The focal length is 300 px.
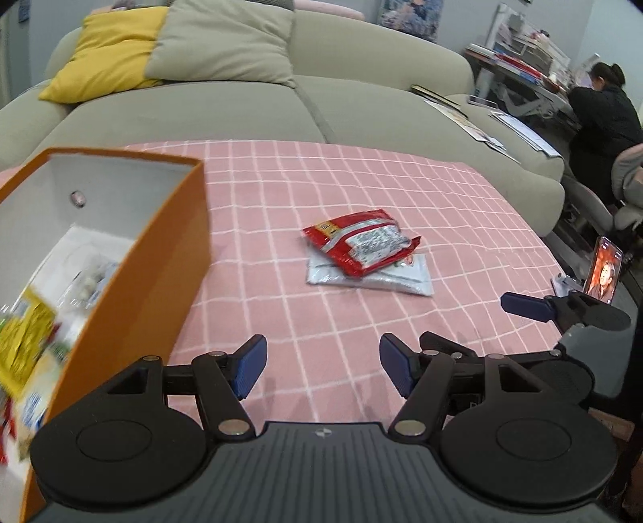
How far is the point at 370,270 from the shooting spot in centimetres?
29.7

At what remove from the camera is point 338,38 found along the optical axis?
908 mm

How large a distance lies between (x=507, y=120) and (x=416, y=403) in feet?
4.314

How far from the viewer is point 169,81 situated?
2.101 ft

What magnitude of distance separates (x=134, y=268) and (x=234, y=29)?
2.930 feet

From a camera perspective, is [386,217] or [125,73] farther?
[125,73]

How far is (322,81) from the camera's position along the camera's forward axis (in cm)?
86.3

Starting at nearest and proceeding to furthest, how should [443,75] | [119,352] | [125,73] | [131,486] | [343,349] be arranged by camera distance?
[131,486] → [119,352] → [343,349] → [125,73] → [443,75]

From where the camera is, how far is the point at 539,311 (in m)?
0.188

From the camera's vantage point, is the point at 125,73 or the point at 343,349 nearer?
the point at 343,349

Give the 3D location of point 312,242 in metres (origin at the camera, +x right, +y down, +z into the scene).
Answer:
(-0.011, -0.029, 0.329)

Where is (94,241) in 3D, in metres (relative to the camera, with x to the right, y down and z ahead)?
(-0.259, -0.031, 0.267)

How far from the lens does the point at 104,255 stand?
10.26 inches

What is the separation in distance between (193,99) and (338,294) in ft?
1.938

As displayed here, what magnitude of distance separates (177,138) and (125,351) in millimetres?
446

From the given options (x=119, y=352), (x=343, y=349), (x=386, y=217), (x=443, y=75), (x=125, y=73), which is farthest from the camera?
(x=443, y=75)

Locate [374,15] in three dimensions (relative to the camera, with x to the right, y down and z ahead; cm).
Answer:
(23.4, -115.9, 99.2)

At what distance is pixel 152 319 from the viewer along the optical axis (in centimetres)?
17.4

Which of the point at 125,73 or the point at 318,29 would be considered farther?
the point at 318,29

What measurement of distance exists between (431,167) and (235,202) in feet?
1.312

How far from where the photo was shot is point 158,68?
587 millimetres

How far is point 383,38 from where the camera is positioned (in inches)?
38.14

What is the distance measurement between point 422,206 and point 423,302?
19.4 cm
